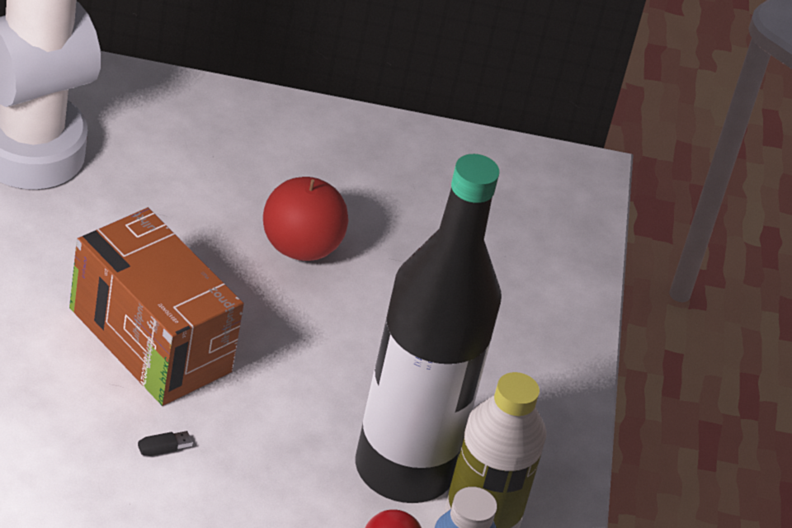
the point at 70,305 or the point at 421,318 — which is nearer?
the point at 421,318

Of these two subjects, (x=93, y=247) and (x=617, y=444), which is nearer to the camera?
(x=93, y=247)

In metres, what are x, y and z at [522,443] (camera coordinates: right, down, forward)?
(0.089, 0.126, 1.926)

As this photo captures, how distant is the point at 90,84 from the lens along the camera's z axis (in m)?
2.28

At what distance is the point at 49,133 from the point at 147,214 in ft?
0.47

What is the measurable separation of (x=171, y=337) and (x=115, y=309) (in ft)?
0.23

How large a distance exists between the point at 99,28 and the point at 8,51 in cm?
57.7

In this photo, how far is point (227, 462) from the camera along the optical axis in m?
2.01

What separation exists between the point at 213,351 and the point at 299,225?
0.15 meters

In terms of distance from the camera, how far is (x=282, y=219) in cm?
213.4

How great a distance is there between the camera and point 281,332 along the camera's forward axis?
2113 millimetres

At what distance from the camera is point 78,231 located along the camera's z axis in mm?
2157

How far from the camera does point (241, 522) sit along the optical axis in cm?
197.1

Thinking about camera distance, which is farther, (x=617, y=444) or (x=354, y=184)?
(x=617, y=444)

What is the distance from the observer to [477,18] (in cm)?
260.4

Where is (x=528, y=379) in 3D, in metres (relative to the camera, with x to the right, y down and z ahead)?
(0.093, 0.081, 1.925)

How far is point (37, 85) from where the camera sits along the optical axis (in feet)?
6.92
